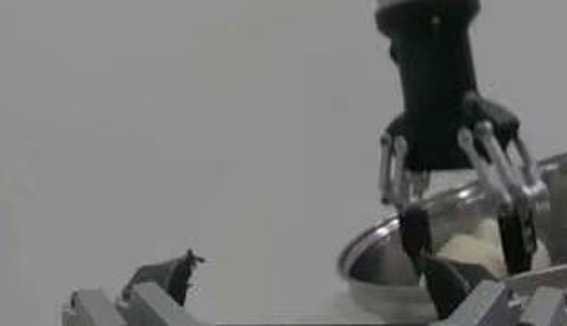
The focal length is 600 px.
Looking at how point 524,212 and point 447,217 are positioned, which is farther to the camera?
point 447,217

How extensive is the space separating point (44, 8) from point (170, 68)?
0.16m

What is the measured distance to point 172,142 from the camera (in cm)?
69.9

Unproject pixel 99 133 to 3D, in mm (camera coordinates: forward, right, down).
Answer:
(686, -212, -34)

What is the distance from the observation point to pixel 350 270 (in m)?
0.44

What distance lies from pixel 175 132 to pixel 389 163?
347mm

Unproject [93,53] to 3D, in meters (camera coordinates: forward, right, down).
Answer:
(0.682, -0.218, -0.126)

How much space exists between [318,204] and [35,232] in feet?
1.07

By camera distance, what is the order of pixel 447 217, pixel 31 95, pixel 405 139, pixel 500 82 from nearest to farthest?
1. pixel 405 139
2. pixel 447 217
3. pixel 31 95
4. pixel 500 82

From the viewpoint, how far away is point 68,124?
681mm

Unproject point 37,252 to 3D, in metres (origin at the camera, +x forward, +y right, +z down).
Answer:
(0.681, -0.280, 0.101)

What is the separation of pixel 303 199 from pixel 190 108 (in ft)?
0.56

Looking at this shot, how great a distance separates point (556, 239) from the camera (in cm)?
52.3

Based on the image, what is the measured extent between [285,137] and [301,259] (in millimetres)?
147

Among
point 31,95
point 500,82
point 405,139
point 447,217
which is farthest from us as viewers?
point 500,82

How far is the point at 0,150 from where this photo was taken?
670 millimetres

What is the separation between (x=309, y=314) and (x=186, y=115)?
27.8 centimetres

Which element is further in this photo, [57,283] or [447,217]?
[57,283]

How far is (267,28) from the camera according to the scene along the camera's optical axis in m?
0.71

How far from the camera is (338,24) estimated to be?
0.73 m

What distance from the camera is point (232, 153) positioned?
2.332 ft

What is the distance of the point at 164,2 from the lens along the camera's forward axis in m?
0.69
